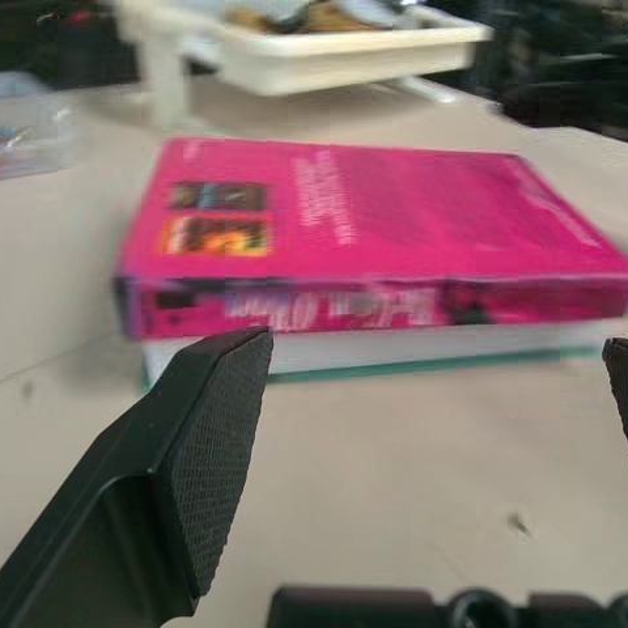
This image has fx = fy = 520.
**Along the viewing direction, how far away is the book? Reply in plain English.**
From the lens, the book is about 22.1 centimetres away.

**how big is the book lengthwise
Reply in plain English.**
Judging from the image, the book is about 22.6 centimetres long.

